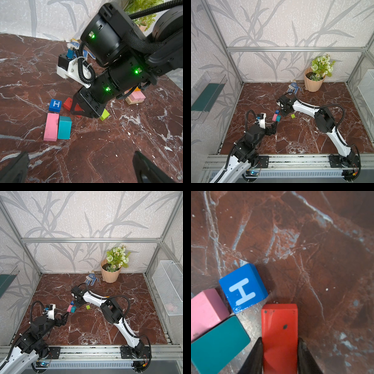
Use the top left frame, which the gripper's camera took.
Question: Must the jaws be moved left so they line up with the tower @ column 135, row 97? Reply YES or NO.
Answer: NO.

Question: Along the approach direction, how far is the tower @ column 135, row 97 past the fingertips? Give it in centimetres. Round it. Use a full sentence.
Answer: The approach-axis offset between the TCP and the tower @ column 135, row 97 is 28 cm.

